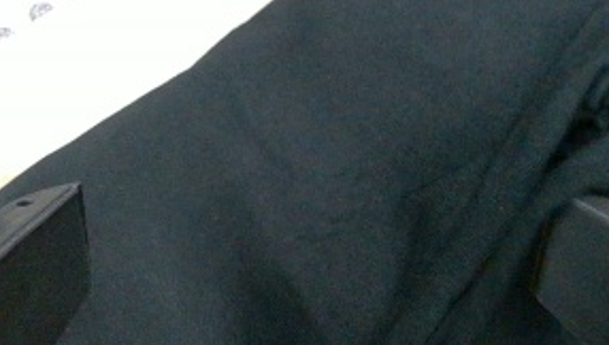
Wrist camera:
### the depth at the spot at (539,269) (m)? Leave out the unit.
0.095

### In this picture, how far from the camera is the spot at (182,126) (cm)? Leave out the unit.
16.4

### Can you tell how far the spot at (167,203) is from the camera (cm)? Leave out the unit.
15.1

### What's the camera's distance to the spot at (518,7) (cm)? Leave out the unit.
15.2

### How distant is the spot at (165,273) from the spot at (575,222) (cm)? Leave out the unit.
10.9

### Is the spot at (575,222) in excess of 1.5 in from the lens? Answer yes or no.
Yes

